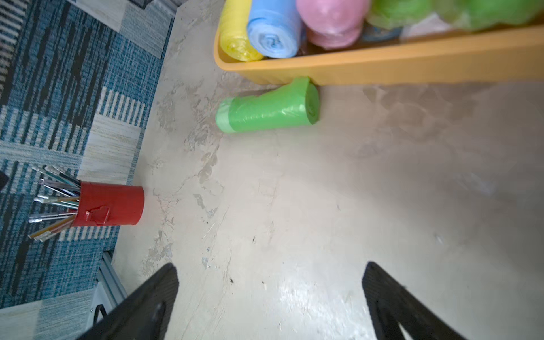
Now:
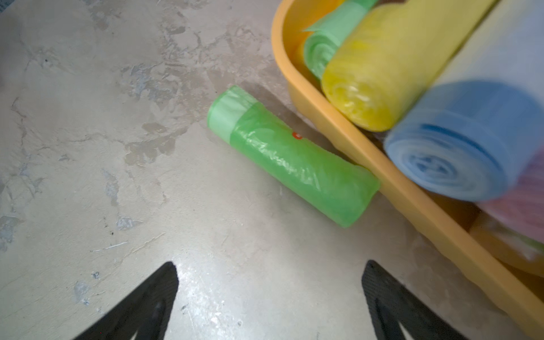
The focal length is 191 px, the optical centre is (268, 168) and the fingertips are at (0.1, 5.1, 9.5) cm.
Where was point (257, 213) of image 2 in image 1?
[269, 159]
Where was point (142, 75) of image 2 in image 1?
[192, 137]
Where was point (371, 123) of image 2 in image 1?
[258, 51]
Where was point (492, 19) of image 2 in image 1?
out of view
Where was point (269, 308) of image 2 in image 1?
[299, 209]
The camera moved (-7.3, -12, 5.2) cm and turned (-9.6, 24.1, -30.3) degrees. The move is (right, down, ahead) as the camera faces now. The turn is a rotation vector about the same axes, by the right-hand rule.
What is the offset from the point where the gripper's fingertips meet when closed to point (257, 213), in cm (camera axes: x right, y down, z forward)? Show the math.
Same point in image 1: (269, 159)
Lens distortion: small
With the camera's turn undone = (269, 159) rotated by (9.6, -24.1, 30.3) degrees = (201, 105)
Shift in y = 105 - 213 = -108 px
Pixels from centre = 105 - 168 = -63 px
Depth = (focal length * move down - pixels from centre * move ahead) / shift = (191 * (-12) - (-63) * 5.2) / (-108) = (-2292 - (-327.6)) / (-108) = -1964.4 / (-108) = 18.2 cm
Right of the camera ~ -1.1 cm
Down from the camera ~ 4.0 cm
Offset = (right, down, depth) - fingertips = (-1.1, 4.0, 18.2) - (0.1, 5.1, 9.5) = (-1.2, -1.1, 8.7) cm
Would closing now pinch that exact spot? no
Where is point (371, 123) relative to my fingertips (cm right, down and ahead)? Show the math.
Same point in image 1: (258, 51)
Lens distortion: small
With the camera's turn undone = (258, 51) rotated by (9.6, -24.1, 30.3) degrees = (253, -13)
Shift in y = -13 - 123 = -136 px
Pixels from centre = -13 - 168 = -181 px
Depth = (focal length * move down - pixels from centre * move ahead) / shift = (191 * (-12) - (-181) * 5.2) / (-136) = (-2292 - (-941.2)) / (-136) = -1350.8 / (-136) = 9.9 cm
Right of the camera = (x - centre x) * depth / focal length = (371 - 268) * 9.9 / 191 = 5.3 cm
Down from the camera = (y - centre y) * depth / focal length = (123 - 168) * 9.9 / 191 = -2.3 cm
Offset = (right, down, depth) - fingertips = (5.3, -2.3, 9.9) - (0.1, 5.1, 9.5) = (5.2, -7.4, 0.4) cm
Would closing now pinch that exact spot? no
